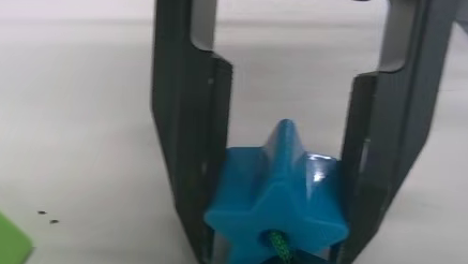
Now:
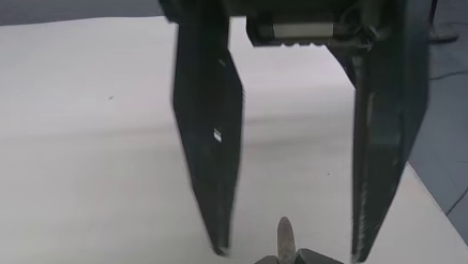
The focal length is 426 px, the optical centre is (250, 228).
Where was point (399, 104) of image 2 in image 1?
on the gripper
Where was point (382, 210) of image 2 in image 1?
on the gripper
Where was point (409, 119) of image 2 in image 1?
on the gripper
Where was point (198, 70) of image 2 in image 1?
moved
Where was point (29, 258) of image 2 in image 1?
out of view
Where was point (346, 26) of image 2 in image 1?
on the gripper
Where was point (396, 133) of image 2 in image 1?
on the gripper
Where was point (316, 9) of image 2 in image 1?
moved
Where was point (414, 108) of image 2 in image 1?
on the gripper
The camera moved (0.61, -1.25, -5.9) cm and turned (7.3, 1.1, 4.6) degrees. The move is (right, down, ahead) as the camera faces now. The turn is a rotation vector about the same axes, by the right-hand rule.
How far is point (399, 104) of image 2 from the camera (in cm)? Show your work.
Match in image 1: it moves with the camera, so can't triangulate
Depth by eye ≈ 10.3 cm
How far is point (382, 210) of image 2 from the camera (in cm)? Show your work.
Match in image 1: it moves with the camera, so can't triangulate
Depth by eye ≈ 10.4 cm
